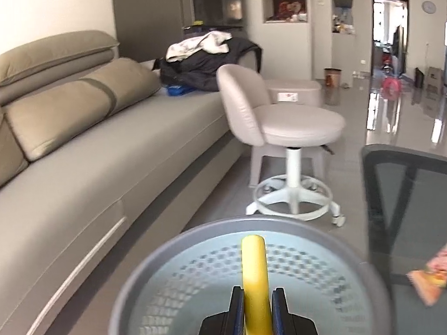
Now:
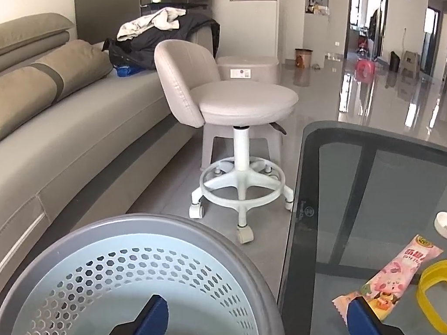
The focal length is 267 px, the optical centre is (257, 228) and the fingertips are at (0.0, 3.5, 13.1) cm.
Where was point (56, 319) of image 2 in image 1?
[166, 306]
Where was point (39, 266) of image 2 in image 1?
[160, 257]
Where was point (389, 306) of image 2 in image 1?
[446, 277]
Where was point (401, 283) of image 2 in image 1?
out of view
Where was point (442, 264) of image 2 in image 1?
out of view
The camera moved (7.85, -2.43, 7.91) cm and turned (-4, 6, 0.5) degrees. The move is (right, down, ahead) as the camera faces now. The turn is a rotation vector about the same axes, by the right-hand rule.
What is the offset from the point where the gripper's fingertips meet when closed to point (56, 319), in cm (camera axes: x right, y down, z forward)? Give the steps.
Match in image 1: (166, 306)
Lens distortion: too large to triangulate
Depth by eye ≈ 21.9 cm
Right of the camera ≈ -22.3 cm
Down from the camera ≈ 10.1 cm
Offset = (right, down, depth) − fingertips = (-22.3, 10.1, 21.9) − (0.0, 3.5, 13.1) = (-22.3, 6.6, 8.8) cm
If I closed now, would that point be between the fingertips? no
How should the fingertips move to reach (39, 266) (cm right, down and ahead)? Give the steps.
Match in image 1: (160, 257)
Lens distortion: too large to triangulate
Depth by eye ≈ 19.8 cm
Right of the camera ≈ -21.8 cm
Down from the camera ≈ 3.8 cm
Offset = (right, down, depth) − fingertips = (-21.8, 3.8, 19.8) − (0.0, 3.5, 13.1) = (-21.8, 0.3, 6.7) cm
If I closed now, would that point be between the fingertips? no
